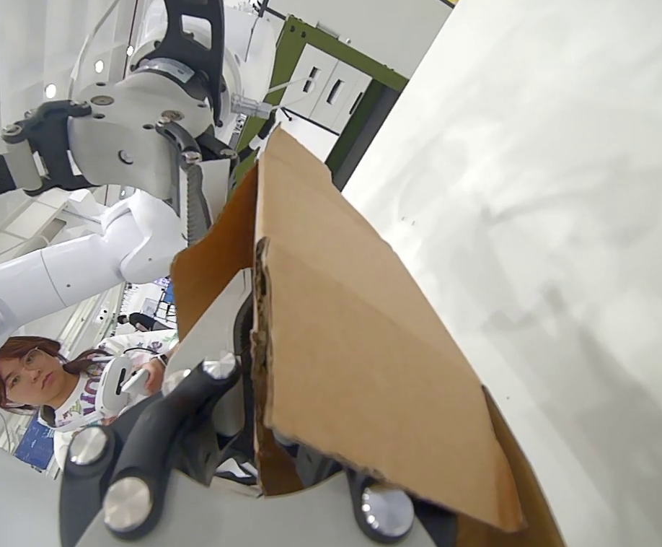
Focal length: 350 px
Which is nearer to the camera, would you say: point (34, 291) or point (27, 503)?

point (27, 503)

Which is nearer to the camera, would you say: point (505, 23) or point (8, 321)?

point (505, 23)

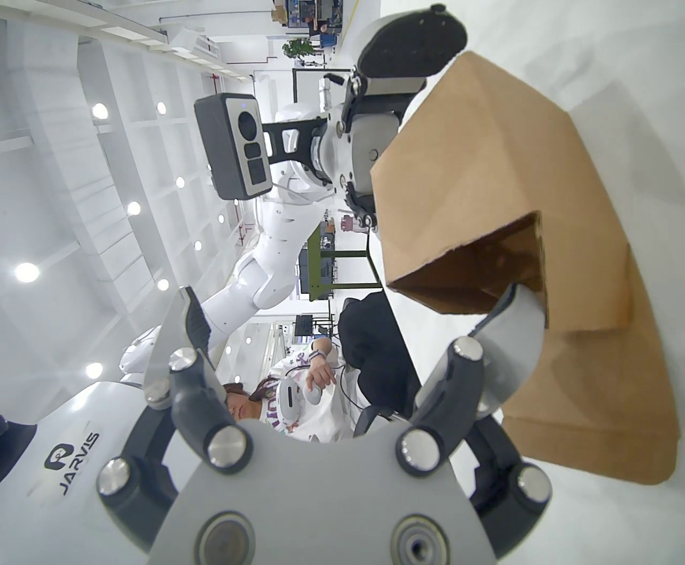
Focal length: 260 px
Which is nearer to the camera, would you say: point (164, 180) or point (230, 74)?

point (164, 180)

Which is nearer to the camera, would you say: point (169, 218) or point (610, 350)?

point (610, 350)

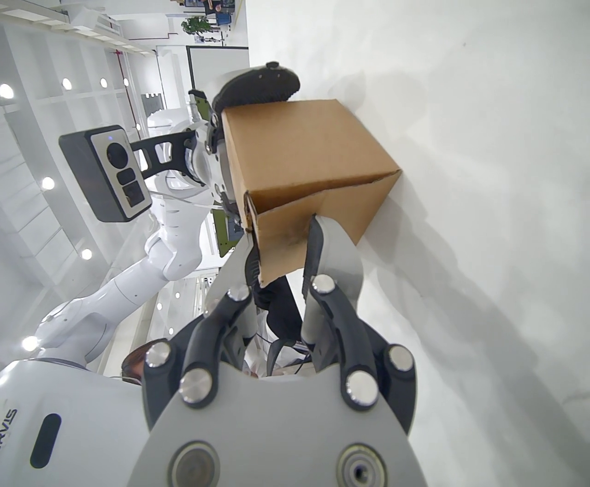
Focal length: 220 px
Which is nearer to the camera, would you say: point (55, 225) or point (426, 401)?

point (426, 401)

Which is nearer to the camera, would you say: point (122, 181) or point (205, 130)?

point (122, 181)

